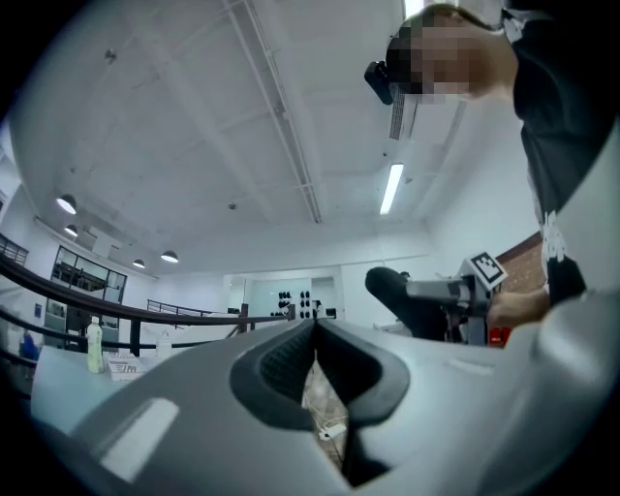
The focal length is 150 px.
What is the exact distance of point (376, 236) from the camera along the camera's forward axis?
3.826 m

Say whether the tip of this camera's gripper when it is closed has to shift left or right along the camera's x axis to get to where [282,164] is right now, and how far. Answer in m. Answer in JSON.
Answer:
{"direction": "left", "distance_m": 0.662}

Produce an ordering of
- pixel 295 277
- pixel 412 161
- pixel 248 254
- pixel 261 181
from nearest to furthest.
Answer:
pixel 412 161 < pixel 261 181 < pixel 248 254 < pixel 295 277

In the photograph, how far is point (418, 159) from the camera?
226.6 cm

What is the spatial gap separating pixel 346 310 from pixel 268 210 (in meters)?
3.288

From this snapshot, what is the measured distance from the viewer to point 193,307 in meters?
4.181

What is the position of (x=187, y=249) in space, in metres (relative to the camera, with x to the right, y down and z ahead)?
(-5.003, 0.082, 4.688)

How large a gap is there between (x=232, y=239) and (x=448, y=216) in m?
6.243

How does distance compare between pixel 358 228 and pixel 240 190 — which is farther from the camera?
pixel 358 228

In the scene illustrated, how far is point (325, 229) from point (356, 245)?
985 millimetres

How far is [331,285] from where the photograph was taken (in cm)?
597.9

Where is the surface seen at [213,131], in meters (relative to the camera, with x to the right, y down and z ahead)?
(-1.730, -1.988, 1.809)

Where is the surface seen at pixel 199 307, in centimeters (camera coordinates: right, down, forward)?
(-408.6, 213.0, 416.3)

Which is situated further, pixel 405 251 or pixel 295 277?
pixel 295 277

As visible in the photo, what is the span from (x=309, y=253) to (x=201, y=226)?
3.870 meters

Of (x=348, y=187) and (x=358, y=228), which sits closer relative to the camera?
(x=348, y=187)

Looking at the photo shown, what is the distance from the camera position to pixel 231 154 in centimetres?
229.6

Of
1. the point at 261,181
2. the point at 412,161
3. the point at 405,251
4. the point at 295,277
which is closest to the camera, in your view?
the point at 412,161

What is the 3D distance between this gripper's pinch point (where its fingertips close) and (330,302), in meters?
6.103

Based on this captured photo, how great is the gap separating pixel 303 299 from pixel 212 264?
3.515m

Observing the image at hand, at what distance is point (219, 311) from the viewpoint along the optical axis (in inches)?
161.45

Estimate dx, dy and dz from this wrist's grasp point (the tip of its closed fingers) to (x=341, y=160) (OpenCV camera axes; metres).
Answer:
(0.501, -1.726, 2.434)

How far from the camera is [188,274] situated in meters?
4.479

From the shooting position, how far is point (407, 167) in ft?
8.099

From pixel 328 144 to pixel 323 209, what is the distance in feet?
5.553

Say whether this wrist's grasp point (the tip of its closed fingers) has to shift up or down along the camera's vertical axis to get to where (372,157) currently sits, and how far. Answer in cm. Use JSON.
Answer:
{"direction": "up", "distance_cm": 177.5}

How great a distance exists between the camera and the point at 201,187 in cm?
292.0
